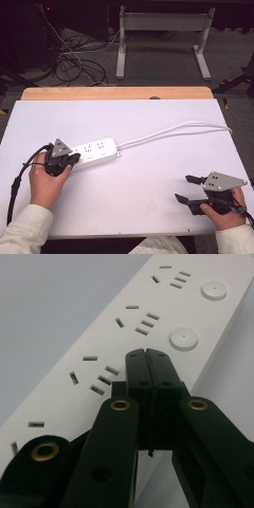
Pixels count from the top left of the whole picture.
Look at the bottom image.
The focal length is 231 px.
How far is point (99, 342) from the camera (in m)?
0.127
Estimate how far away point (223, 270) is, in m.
0.148
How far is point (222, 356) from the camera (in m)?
0.155
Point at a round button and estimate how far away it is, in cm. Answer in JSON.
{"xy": [182, 340], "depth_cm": 12.1}
